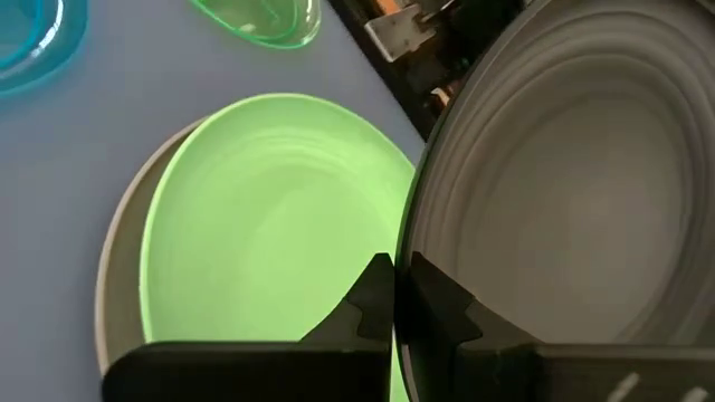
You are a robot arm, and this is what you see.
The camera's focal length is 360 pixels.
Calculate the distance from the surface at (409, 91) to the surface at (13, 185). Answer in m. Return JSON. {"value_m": 0.353}
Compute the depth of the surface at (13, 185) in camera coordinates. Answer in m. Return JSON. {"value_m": 0.154}
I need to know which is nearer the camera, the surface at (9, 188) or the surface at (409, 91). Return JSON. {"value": "surface at (9, 188)"}
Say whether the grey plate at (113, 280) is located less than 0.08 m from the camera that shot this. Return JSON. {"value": false}
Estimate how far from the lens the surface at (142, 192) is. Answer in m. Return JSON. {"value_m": 0.180}
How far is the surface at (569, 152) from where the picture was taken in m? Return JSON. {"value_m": 0.126}
